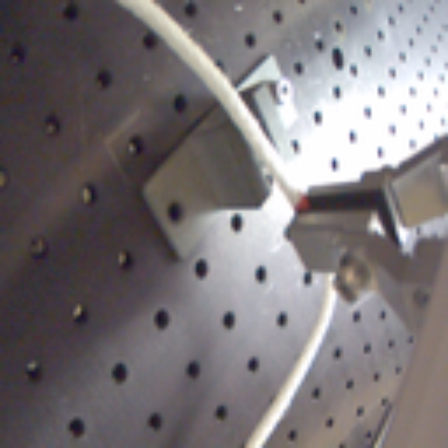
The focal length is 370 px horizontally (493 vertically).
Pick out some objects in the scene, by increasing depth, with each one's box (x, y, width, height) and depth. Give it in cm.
gray metal bracket: [238, 56, 60, 105], 14.8 cm
gray metal bracket: [144, 56, 150, 203], 15.6 cm

